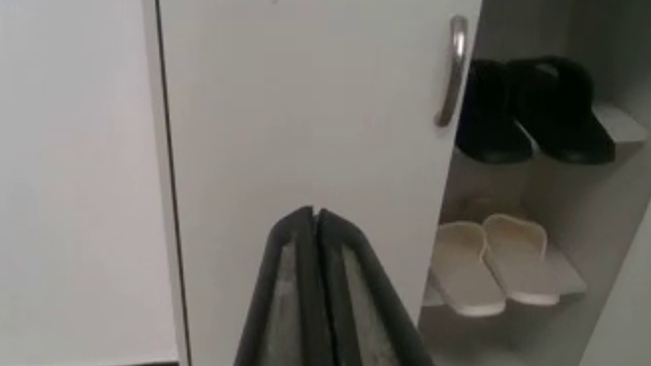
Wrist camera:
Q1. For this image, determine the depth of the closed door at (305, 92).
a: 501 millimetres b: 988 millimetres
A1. a

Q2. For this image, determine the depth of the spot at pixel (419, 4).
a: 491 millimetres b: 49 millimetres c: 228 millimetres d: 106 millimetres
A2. a

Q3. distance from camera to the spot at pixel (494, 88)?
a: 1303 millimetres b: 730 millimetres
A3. b

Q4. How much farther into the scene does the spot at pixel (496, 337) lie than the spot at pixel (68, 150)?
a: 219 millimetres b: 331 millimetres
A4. a

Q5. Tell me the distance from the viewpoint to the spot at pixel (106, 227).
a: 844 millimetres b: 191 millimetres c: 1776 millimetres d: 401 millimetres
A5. a

